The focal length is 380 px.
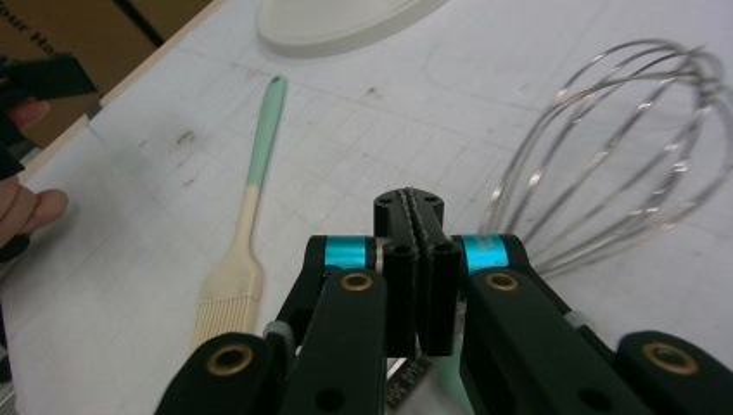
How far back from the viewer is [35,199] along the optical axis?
25.9 cm

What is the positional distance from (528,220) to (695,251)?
51 mm

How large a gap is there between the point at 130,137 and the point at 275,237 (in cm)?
22.6

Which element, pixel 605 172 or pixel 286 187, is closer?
pixel 605 172

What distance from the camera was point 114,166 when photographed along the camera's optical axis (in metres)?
0.312

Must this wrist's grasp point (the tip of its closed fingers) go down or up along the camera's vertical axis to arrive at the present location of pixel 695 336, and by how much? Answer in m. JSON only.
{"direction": "down", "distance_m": 0.031}

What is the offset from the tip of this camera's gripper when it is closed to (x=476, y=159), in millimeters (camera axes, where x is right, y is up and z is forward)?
(41, 28, 59)

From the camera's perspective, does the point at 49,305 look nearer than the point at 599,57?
No

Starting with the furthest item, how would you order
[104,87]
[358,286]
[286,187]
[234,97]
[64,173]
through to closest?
[104,87] > [64,173] > [234,97] > [286,187] > [358,286]

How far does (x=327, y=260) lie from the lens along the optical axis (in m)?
0.083

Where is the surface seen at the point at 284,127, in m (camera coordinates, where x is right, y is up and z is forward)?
(-0.054, 0.052, 0.246)

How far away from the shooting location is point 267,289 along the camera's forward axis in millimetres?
177

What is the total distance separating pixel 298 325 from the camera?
0.073 meters

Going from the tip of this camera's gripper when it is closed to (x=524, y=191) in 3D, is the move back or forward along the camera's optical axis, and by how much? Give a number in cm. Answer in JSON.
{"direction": "forward", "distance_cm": 4.0}

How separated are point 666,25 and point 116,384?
1.018 feet

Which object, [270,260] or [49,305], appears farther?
[49,305]

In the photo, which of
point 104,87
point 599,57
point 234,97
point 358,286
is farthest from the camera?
point 104,87

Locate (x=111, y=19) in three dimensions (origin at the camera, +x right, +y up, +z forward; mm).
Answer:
(-1020, 744, 1486)

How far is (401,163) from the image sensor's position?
0.188m

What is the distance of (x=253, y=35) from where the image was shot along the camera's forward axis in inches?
13.69

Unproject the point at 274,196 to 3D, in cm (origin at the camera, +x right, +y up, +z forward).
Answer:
(-5.2, 0.6, 21.2)

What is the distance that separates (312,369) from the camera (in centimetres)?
4.8

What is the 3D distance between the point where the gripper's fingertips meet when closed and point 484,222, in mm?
55

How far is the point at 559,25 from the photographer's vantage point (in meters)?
0.198

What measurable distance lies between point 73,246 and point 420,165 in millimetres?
258

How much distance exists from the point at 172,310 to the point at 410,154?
14.7 cm

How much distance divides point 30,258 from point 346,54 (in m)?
0.285
